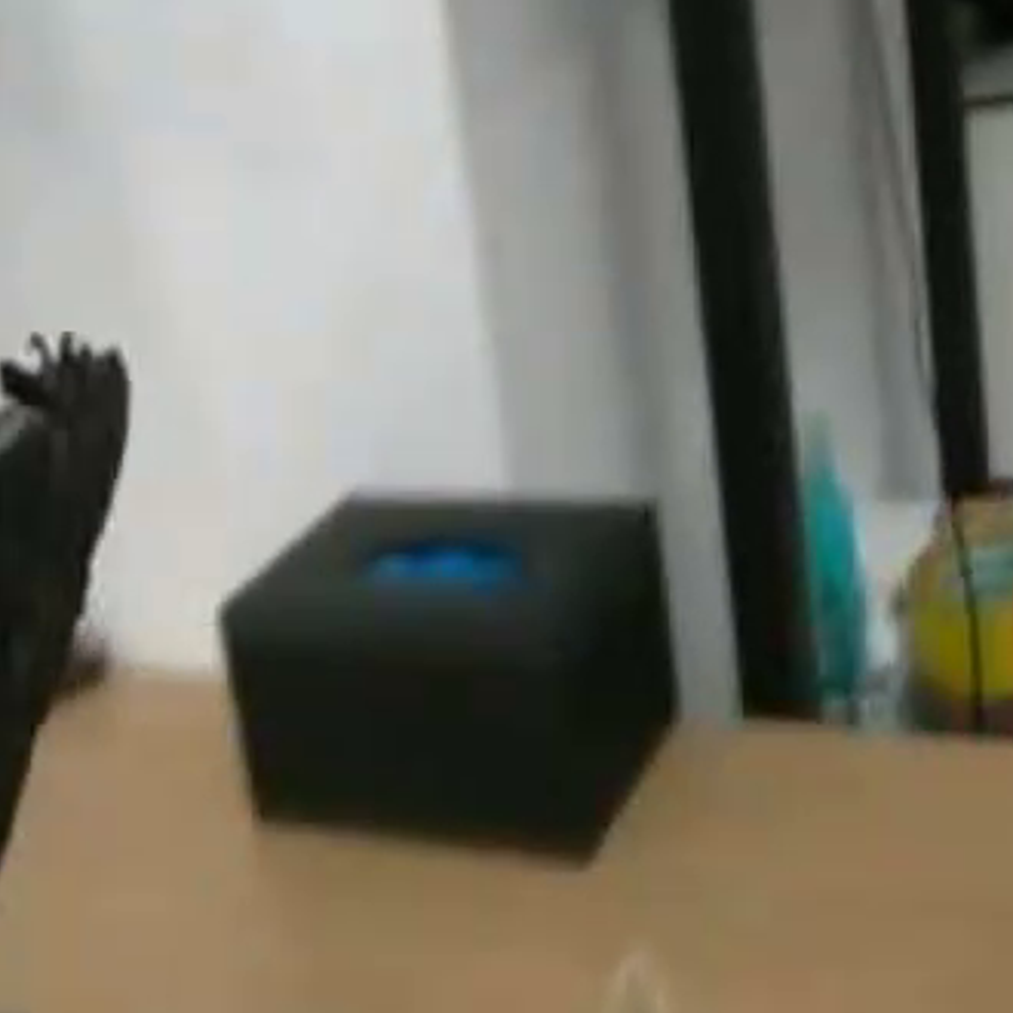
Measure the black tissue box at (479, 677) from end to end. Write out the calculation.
True span ≈ 22.8 cm
Edges: (230, 672), (675, 682)
Apparent span = √((675 − 230)² + (682 − 672)²) = 445 px
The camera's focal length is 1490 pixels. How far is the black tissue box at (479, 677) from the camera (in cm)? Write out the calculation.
Depth = focal length × true span / apparent span = 1490 × 22.8 / 445 = 76.3 cm
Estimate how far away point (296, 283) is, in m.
0.850
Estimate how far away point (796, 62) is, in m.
1.184
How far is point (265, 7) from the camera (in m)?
0.813
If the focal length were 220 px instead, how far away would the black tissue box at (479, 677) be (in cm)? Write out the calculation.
Depth = focal length × true span / apparent span = 220 × 22.8 / 445 = 11.3 cm
